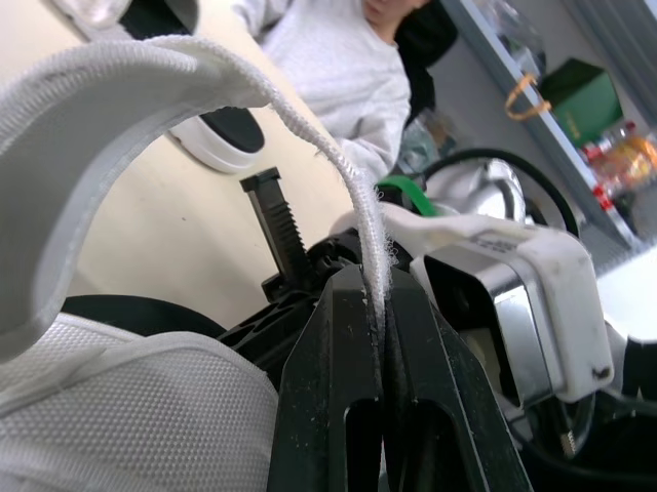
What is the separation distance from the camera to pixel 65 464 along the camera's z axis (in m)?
0.071

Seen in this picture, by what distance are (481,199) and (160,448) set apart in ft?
0.473

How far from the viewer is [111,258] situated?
18.0 cm

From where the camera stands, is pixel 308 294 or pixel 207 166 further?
pixel 207 166

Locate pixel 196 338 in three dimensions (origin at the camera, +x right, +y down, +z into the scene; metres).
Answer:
(-0.034, 0.024, 0.103)

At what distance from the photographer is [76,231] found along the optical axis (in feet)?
0.288

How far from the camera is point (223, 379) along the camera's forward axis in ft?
0.322

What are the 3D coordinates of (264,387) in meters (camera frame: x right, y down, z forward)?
(-0.017, 0.037, 0.103)

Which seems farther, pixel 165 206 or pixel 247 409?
pixel 165 206

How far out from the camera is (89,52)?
0.061 meters

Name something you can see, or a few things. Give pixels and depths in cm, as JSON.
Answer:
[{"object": "strap", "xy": [155, 72], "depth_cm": 6.9}]

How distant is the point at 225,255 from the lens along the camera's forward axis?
248mm

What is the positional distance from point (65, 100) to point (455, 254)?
0.314 feet

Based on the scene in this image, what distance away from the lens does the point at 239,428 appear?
0.308 feet

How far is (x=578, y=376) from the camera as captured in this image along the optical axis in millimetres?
100

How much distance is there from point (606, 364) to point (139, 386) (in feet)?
0.368

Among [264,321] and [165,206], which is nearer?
[264,321]

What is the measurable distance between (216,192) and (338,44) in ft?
2.743
